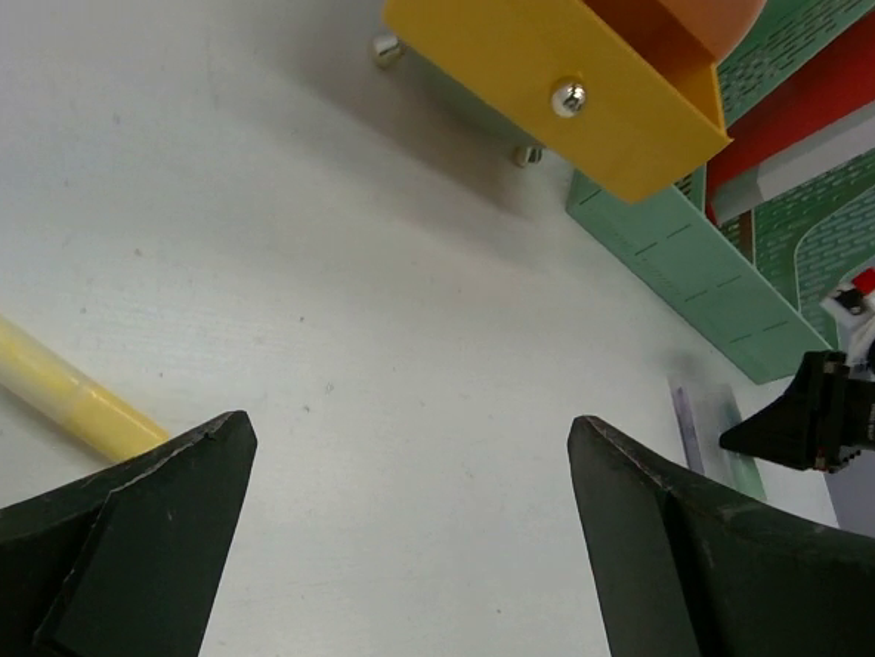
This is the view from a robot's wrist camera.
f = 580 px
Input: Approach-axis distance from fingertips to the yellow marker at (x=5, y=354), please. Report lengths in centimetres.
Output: 7.5 centimetres from the fingertips.
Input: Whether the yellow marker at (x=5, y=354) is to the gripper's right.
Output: nope
